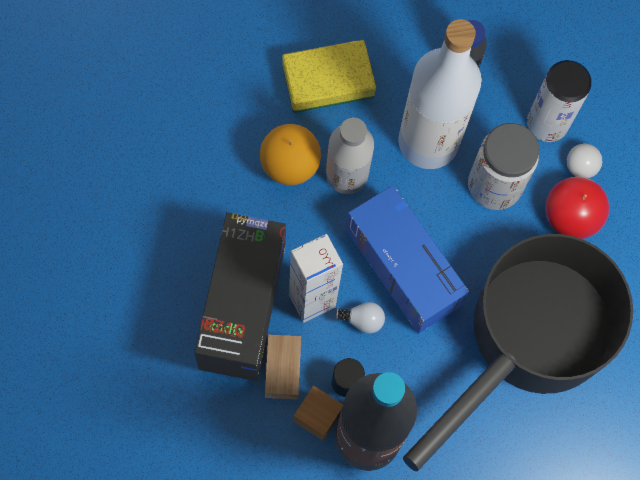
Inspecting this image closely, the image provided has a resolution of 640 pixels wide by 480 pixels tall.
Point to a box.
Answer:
(241, 296)

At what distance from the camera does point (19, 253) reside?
63.31 inches

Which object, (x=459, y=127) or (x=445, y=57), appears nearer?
(x=445, y=57)

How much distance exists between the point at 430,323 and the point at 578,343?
17.9cm

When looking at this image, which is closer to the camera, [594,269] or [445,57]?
[445,57]

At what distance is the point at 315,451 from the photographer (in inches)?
60.98

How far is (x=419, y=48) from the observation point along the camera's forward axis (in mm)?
1705

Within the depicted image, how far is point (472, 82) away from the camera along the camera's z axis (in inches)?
57.71

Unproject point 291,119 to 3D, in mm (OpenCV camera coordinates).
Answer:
(-35, -150, 1671)

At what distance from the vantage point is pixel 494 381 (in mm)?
1479

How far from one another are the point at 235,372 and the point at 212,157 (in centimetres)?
27.8

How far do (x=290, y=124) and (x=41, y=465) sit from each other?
0.49 meters

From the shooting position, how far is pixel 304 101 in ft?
5.40

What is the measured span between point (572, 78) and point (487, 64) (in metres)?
0.17

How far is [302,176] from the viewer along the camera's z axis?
1600 millimetres

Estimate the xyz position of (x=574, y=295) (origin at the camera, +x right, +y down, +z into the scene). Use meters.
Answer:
(0.305, 0.067, 1.610)

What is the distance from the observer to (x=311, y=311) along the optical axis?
1.56m

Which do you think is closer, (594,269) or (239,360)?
(239,360)
